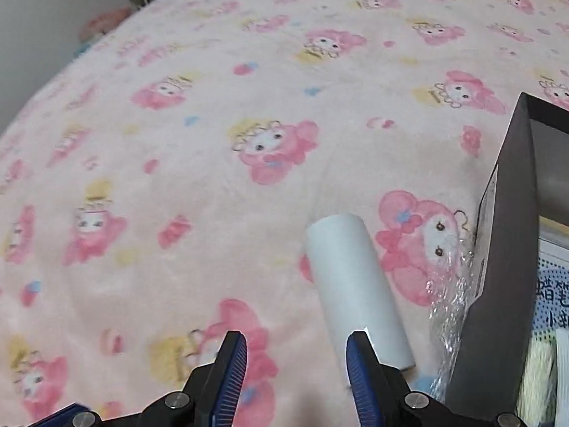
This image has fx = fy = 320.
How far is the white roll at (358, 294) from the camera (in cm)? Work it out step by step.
Actual span: about 4.1 cm
Edge pixels: (322, 307), (388, 285)
Span in pixels = sqrt((388 - 322)^2 + (307 - 285)^2) = 70 px
Distance = focal length * actual span / span in pixels = 320 * 4.1 / 70 = 18.7 cm
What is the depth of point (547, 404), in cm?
11.8
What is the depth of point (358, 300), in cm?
17.2
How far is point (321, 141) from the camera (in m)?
0.27
